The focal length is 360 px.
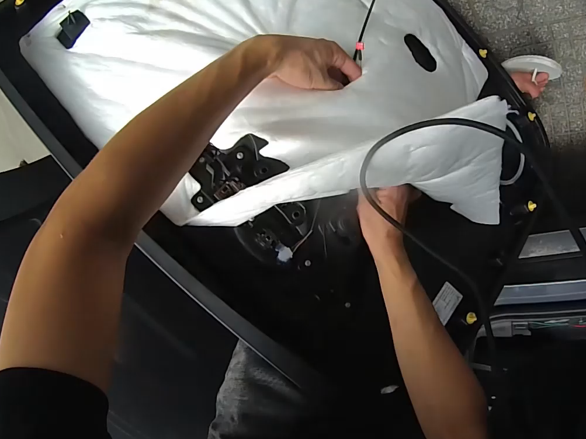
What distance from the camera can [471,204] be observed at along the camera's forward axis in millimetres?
470

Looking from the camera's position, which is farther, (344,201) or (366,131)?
(344,201)

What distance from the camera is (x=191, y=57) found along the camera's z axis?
1.197 ft

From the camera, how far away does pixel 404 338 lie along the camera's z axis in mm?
381

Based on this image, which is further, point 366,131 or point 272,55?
point 366,131

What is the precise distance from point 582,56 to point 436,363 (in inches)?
27.72

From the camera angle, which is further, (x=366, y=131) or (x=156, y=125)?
(x=366, y=131)

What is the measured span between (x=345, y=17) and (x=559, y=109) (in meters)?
0.611

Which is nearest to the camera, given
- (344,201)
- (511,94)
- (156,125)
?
(156,125)

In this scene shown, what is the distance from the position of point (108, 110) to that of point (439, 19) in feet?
1.655

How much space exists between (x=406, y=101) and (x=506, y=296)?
21.43 inches

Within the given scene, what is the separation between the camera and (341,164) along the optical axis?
12.83 inches

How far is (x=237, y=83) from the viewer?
0.953 ft

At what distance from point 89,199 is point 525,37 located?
2.629ft

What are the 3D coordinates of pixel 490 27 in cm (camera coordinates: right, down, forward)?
(40.5, -40.2, 58.7)

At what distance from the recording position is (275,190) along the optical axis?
36.0 centimetres

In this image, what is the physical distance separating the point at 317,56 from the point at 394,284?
27.0 cm

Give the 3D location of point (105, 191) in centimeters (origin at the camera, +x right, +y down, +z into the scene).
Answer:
(-11.5, -1.6, 19.7)

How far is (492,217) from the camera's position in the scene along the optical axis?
1.675ft

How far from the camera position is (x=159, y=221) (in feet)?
1.302

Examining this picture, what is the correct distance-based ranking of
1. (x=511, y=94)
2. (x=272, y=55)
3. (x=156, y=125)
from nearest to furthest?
(x=156, y=125), (x=272, y=55), (x=511, y=94)

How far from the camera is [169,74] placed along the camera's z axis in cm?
36.4

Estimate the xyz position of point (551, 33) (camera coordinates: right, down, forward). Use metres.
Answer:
(0.525, -0.383, 0.521)
